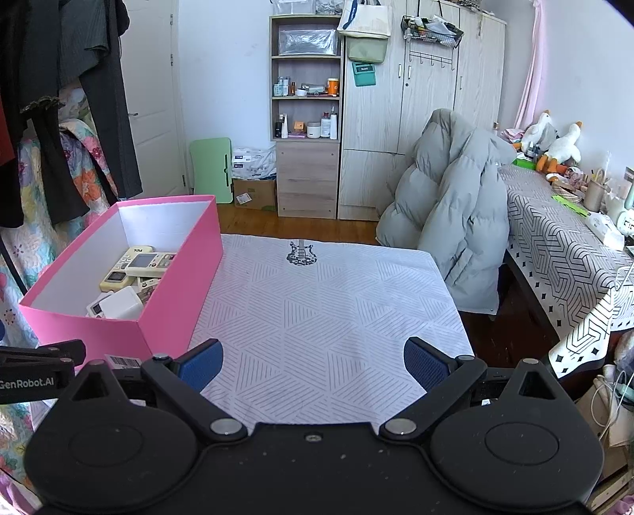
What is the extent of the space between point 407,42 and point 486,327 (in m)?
1.72

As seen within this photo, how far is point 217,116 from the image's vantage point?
210.9 centimetres

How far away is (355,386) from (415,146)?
3.453ft

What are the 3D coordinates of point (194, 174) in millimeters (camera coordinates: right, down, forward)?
(-1051, -900, 2388)

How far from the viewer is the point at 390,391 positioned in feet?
0.98

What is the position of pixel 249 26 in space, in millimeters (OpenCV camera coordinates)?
(-476, -1895, 1625)

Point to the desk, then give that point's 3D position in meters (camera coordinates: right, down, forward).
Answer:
[329,317], at (0.023, 0.056, 0.393)

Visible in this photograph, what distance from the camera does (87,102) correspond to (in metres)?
0.75

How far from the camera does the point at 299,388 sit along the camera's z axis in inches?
11.92

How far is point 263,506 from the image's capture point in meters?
0.04

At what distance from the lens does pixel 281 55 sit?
5.163ft

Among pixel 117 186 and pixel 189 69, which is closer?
pixel 117 186

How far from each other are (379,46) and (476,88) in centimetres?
76.3

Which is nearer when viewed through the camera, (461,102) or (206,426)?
(206,426)

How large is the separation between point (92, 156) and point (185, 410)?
126.0cm

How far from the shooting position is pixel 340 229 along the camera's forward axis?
2.14 metres

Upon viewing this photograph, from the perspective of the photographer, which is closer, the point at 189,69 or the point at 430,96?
the point at 430,96

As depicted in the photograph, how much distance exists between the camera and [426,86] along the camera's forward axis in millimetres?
1587
